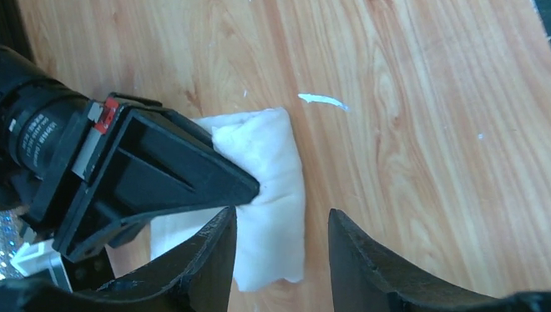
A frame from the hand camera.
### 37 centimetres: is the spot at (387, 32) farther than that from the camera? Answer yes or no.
no

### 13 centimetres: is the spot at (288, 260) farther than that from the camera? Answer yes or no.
yes

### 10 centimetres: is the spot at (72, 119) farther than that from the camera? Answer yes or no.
yes

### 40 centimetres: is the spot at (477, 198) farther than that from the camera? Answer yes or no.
no

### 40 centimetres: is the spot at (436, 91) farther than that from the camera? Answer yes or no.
no

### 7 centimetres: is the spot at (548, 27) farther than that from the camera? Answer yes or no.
yes

